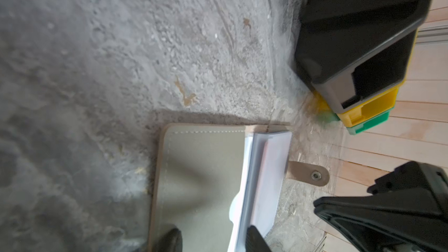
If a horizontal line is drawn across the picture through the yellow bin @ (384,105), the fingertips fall below it.
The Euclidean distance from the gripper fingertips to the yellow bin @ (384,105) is 351 millimeters.
